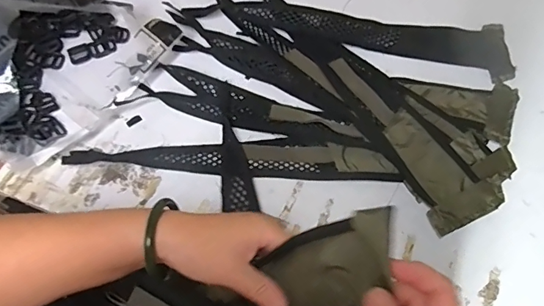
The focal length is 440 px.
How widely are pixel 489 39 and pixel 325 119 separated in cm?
27.8

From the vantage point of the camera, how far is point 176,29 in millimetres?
601

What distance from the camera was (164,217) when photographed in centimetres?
35.2

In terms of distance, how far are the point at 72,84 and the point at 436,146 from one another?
19.10 inches

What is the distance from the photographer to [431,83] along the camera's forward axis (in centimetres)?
58.4

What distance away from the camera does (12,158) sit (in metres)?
0.579

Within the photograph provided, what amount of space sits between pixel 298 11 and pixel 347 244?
0.427 m

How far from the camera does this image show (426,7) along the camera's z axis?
0.658 meters

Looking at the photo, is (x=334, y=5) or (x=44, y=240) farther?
(x=334, y=5)

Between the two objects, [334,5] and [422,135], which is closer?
[422,135]

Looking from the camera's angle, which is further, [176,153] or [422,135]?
[176,153]

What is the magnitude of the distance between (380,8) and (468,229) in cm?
36.4

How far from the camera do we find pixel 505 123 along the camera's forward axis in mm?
534

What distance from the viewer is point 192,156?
56.3cm

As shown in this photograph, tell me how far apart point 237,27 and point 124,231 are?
0.403 metres

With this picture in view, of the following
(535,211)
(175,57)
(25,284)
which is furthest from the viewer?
(175,57)

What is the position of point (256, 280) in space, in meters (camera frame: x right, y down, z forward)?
(-0.011, 0.099, 0.337)

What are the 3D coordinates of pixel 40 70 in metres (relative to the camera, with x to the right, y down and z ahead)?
(-0.305, -0.108, 0.647)

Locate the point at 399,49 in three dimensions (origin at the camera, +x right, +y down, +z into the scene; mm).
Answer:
(185, -149, 619)

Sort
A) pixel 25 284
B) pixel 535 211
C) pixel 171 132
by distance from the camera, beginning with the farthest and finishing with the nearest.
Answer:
pixel 171 132, pixel 535 211, pixel 25 284

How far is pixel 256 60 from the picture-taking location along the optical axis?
618 millimetres

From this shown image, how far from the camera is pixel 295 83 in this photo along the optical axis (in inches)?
23.52

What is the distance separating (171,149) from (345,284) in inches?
13.04
